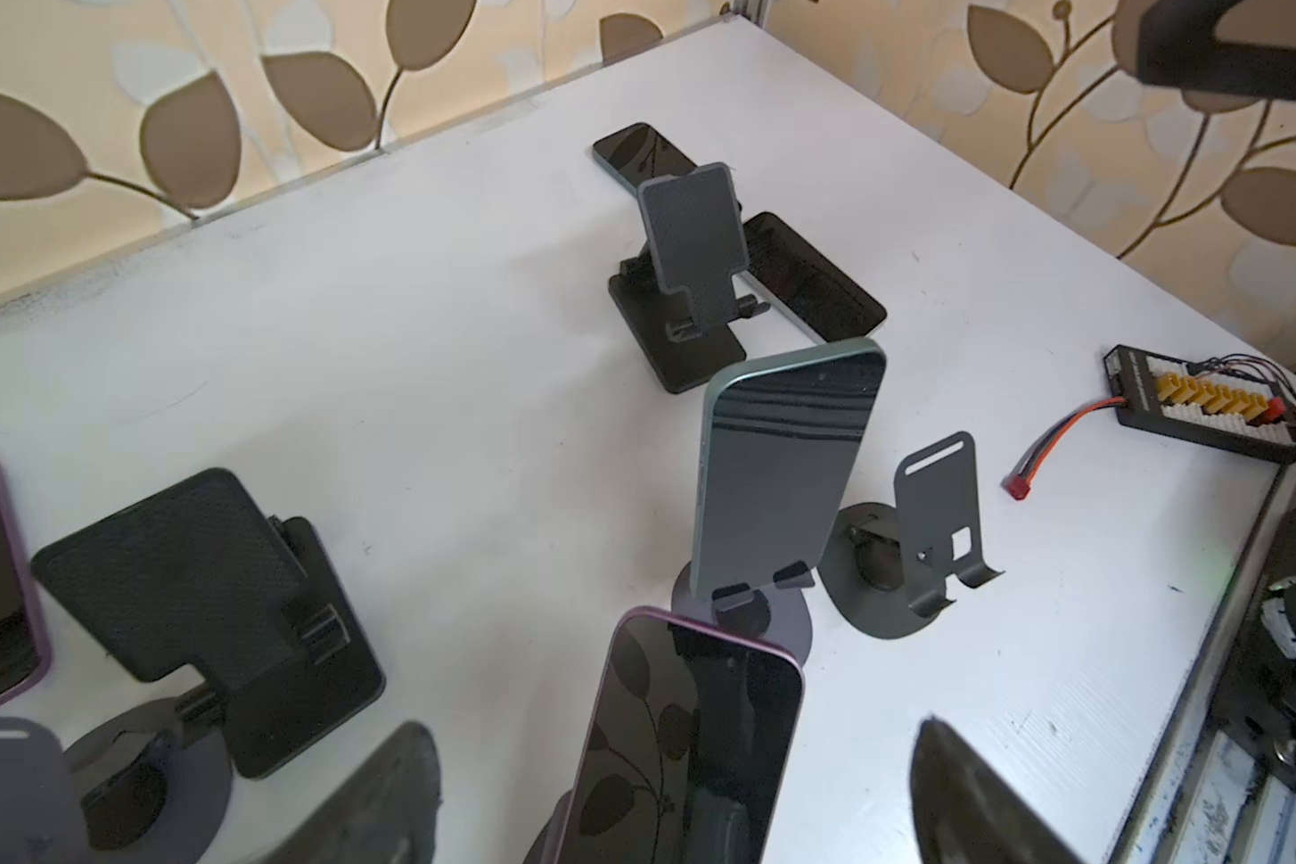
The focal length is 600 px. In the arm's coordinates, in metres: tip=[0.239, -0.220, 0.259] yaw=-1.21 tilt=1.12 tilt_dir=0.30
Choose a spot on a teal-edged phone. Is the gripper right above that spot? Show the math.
Teal-edged phone: at (789, 465)
Where the gripper would land: (628, 826)
Gap right in the image ≈ 0.057 m
Gap up in the image ≈ 0.115 m
Image right, in the arm's axes = (cos(yaw), sin(yaw)) = (cos(-1.21), sin(-1.21)) = (0.353, -0.936)
Image up, in the arm's axes = (-sin(yaw), cos(yaw)) = (0.936, 0.353)
Move = gap right × image right + gap up × image up = 0.057 × (0.353, -0.936) + 0.115 × (0.936, 0.353) = (0.128, -0.013) m
New position = tip + move = (0.239, -0.220) + (0.128, -0.013) = (0.367, -0.233) m
Distance to move = √(0.128² + (-0.013)²) = 0.129 m
Lined up (within 0.02 m)? 0.129 ≥ 0.02, so no
